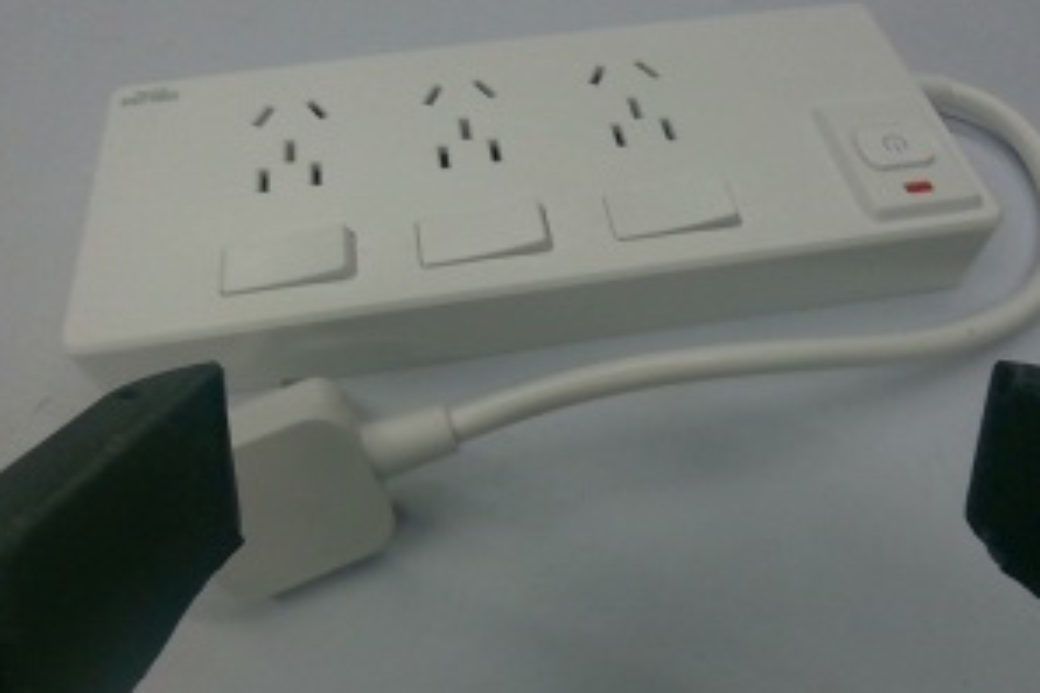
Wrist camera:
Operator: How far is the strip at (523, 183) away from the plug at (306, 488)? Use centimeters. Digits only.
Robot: 8.8
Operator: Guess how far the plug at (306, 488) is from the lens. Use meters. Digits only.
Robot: 0.139
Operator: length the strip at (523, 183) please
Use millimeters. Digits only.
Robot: 211
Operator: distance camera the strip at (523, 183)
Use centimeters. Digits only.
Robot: 18.4
